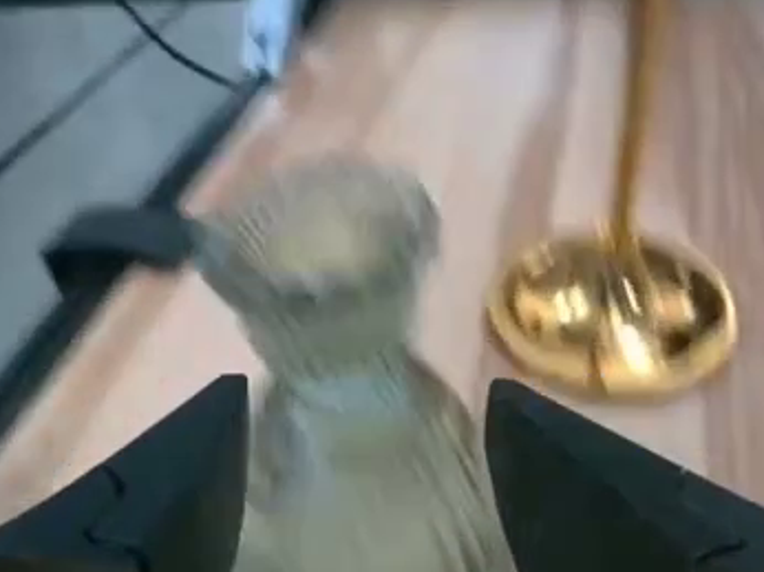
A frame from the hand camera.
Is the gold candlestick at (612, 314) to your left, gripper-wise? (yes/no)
no
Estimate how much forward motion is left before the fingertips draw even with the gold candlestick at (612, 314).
7.5 cm
